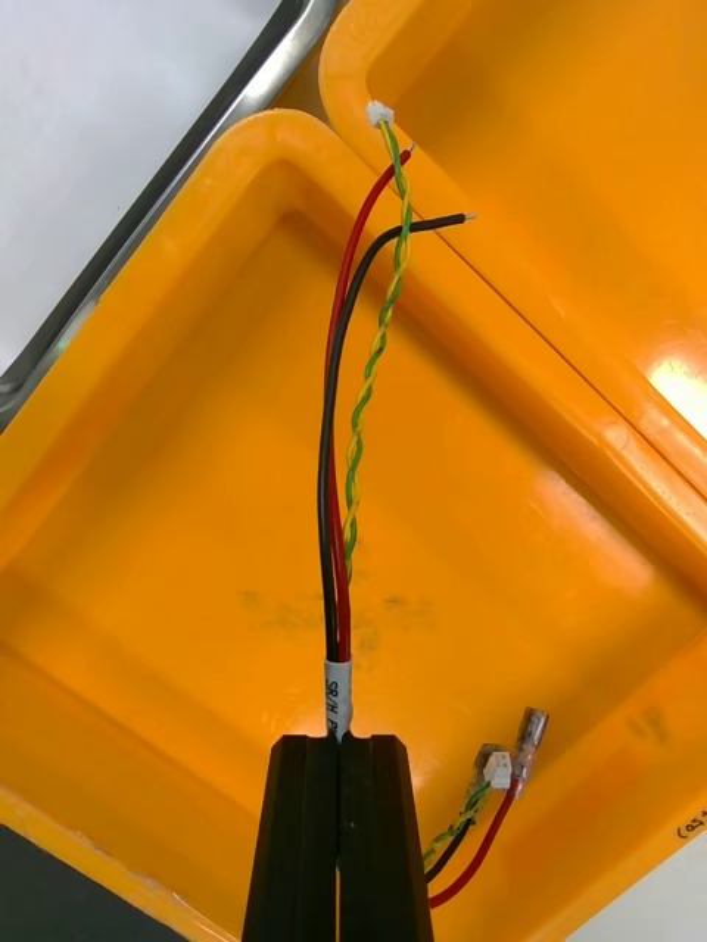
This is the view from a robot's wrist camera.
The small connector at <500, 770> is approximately 15 millimetres in width.
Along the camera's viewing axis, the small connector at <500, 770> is 319 millimetres out.
